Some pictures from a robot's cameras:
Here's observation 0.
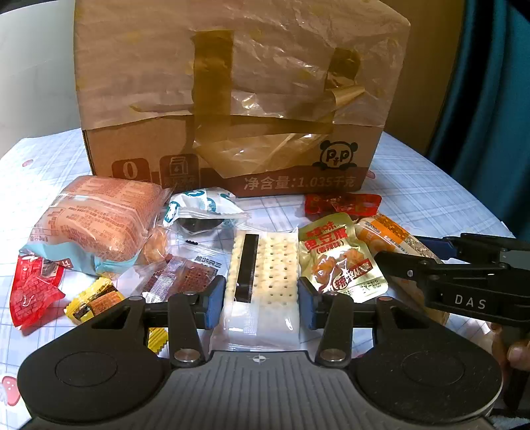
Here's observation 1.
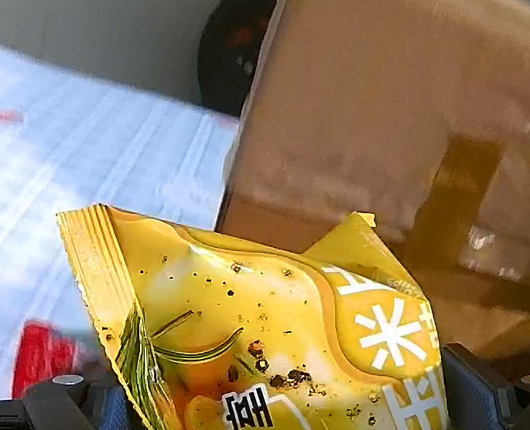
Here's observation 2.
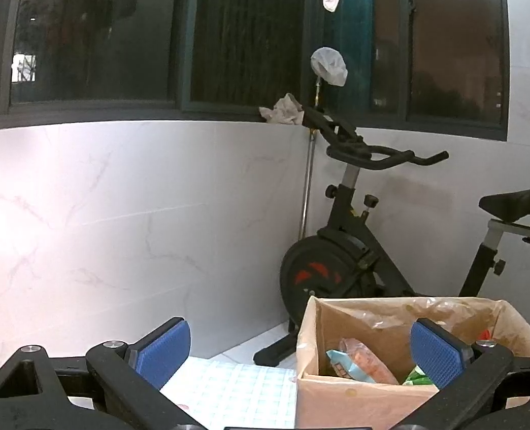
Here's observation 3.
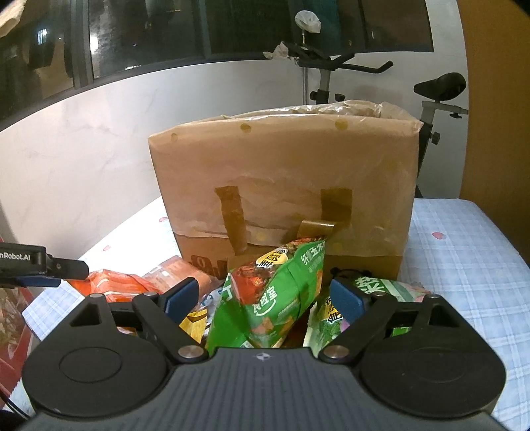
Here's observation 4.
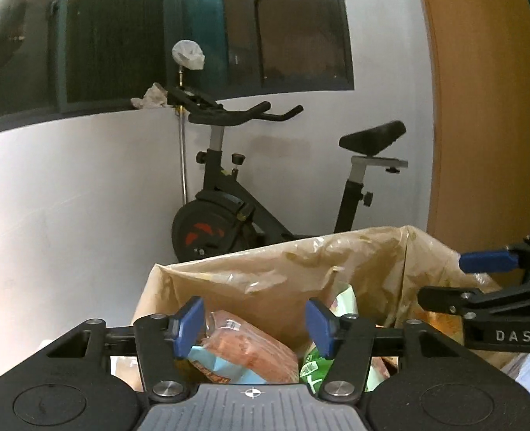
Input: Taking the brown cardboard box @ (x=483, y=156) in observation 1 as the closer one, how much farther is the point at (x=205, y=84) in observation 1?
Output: Roughly 127.8 cm
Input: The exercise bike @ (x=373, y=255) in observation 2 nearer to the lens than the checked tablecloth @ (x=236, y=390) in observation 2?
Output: Nope
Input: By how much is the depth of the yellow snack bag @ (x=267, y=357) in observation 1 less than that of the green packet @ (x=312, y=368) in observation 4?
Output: 10.8 cm
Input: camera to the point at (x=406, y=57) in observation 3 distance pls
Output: Roughly 90.9 cm
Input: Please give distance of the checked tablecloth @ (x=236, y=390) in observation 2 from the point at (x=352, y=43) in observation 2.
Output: Roughly 173.2 cm
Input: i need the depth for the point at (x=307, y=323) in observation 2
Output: Roughly 45.3 cm
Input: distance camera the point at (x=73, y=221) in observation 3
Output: Roughly 96.5 cm
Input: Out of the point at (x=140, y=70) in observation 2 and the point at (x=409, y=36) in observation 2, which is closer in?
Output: The point at (x=140, y=70) in observation 2
